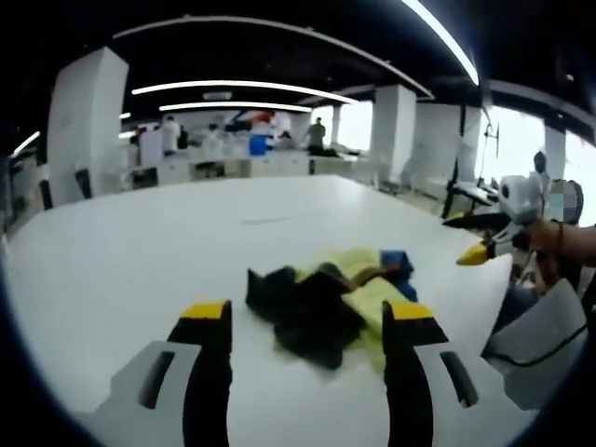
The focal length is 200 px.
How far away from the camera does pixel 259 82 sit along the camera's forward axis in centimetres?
398.2

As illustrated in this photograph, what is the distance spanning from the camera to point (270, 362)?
0.607 feet

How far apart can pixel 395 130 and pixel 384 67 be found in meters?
1.434

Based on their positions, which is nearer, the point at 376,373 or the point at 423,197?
the point at 376,373

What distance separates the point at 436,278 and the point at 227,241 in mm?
474

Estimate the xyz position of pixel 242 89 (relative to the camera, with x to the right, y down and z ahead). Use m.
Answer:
(-1.879, -3.877, 4.811)

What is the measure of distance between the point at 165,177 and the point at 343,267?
2.303m

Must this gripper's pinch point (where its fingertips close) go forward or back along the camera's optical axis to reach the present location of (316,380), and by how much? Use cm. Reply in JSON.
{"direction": "forward", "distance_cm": 4.2}

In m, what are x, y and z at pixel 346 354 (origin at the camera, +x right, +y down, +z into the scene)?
(0.052, 0.168, 0.201)

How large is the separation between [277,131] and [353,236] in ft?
20.153

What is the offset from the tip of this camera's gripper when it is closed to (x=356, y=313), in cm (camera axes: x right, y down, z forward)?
(6.8, 7.0, 10.4)

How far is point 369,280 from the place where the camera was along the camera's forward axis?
292 mm

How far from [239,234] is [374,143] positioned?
4.587 m

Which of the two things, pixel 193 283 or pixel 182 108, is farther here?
pixel 182 108

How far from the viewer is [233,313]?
250 mm

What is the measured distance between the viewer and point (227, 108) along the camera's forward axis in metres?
5.395

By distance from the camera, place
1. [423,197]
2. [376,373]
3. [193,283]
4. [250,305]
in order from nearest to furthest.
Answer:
[376,373], [250,305], [193,283], [423,197]

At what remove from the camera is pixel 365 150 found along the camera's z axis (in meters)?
4.972

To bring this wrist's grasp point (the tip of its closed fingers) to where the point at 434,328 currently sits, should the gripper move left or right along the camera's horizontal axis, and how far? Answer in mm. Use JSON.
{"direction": "right", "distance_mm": 63}

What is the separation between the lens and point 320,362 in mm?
190

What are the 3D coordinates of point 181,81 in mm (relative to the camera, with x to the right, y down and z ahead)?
(-3007, -3336, 3204)

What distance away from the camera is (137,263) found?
0.303 m

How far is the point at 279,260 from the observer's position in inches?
15.31

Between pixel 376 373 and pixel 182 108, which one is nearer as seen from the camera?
pixel 376 373

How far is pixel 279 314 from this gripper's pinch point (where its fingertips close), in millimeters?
132

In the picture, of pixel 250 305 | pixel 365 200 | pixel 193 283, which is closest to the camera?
pixel 250 305

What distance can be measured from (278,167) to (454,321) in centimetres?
245.9
